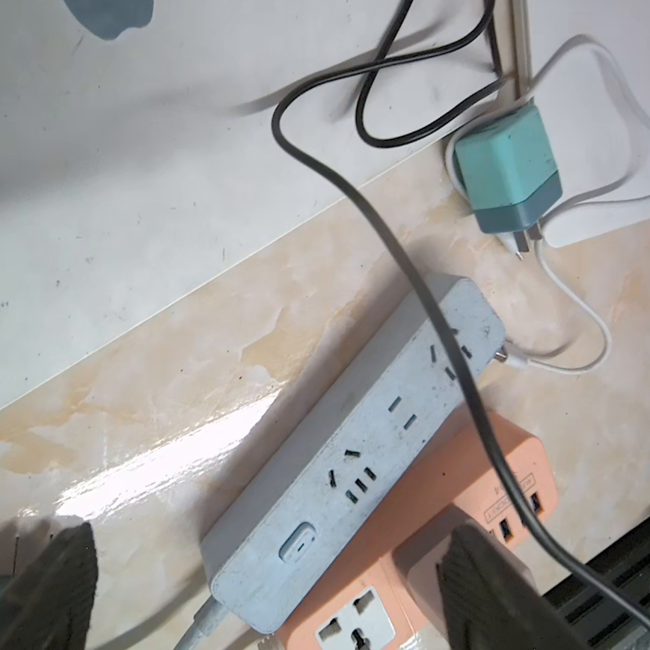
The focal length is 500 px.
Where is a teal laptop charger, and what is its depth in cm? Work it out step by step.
Pixel: (508, 175)
Edges: (489, 125), (534, 225)
Size in the image = sqrt((534 - 489)^2 + (225 - 125)^2) = 110 px
Real size ≈ 4.8 cm
Depth = focal length * real size / size in the image = 500 * 4.8 / 110 = 21.8 cm
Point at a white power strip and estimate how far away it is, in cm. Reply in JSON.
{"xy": [298, 511], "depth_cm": 21.8}
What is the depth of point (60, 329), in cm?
18.7
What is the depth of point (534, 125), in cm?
23.3
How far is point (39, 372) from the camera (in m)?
0.19
